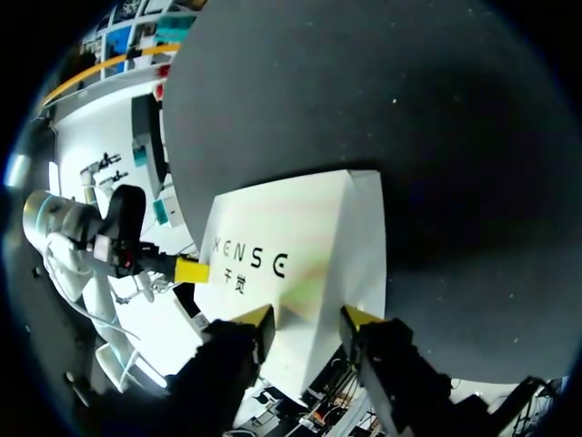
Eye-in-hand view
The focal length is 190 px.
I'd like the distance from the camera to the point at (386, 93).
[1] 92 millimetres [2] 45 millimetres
1
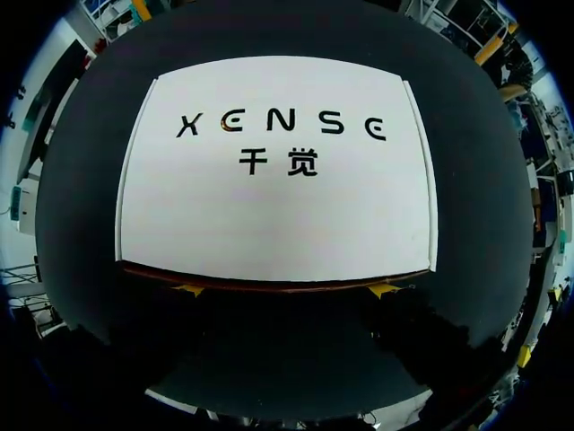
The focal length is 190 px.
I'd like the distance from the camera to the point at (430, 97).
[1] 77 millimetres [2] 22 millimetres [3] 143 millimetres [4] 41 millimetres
3
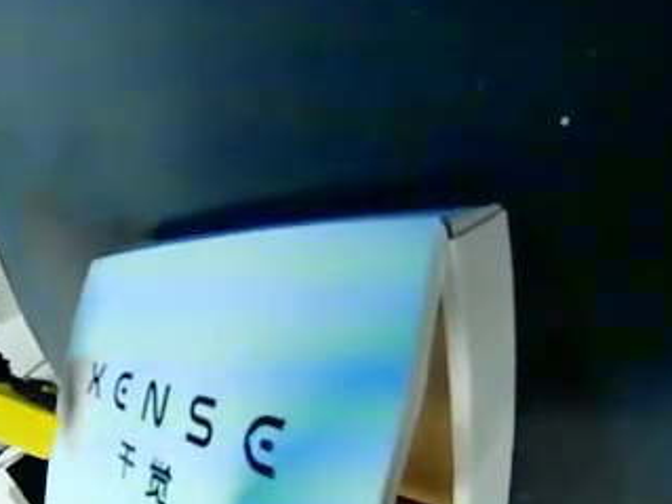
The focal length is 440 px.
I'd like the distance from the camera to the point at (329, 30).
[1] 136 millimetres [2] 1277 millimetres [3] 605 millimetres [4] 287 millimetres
1
